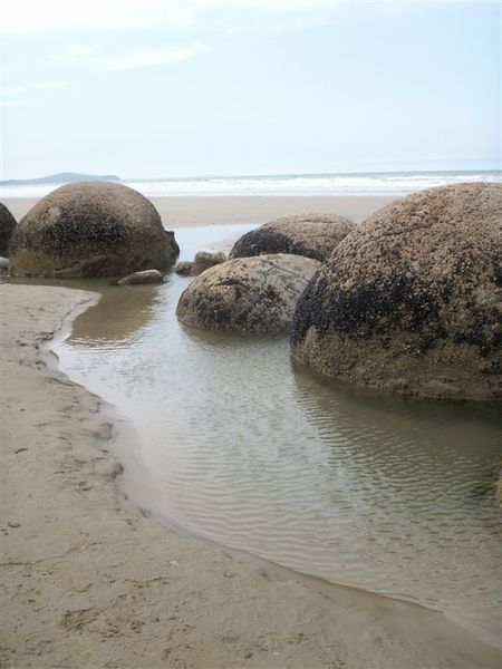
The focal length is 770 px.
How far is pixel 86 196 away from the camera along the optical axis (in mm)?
13953

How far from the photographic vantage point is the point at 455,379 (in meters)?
5.77

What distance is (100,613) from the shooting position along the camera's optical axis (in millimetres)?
2859

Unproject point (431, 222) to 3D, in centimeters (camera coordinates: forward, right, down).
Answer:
(619, 145, -90)

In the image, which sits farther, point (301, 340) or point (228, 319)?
point (228, 319)

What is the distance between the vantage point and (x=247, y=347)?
25.6 feet

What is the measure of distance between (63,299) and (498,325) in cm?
675

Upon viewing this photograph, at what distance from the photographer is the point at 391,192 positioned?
4297 centimetres

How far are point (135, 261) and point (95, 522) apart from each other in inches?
417

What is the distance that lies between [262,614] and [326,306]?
399 centimetres

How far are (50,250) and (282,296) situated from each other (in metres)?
6.36

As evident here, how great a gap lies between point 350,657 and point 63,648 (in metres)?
0.99

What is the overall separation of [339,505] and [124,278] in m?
9.25

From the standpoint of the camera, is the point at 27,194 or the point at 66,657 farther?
the point at 27,194

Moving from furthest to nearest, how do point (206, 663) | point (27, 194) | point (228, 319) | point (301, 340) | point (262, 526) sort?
point (27, 194)
point (228, 319)
point (301, 340)
point (262, 526)
point (206, 663)

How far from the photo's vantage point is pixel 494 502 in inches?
158

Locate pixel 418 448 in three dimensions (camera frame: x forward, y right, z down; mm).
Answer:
(4824, 1051, 716)

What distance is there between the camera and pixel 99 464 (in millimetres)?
4477

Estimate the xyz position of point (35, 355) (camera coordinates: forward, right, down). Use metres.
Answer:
(7.27, -2.04, 0.19)

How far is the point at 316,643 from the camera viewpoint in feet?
8.95

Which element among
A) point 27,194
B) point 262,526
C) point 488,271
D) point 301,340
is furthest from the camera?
point 27,194

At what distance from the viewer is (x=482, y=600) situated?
3.13 meters
